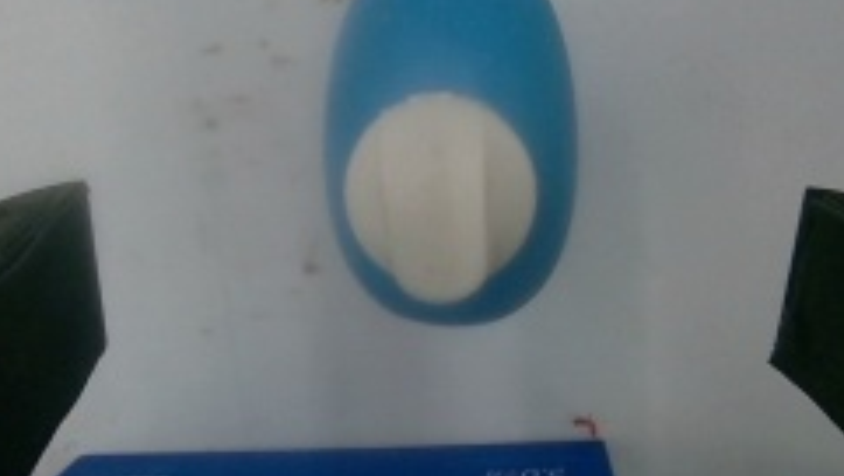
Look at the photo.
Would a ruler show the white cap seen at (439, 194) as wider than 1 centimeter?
Yes
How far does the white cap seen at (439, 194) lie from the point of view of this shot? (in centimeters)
It's about 12.4 centimeters away.
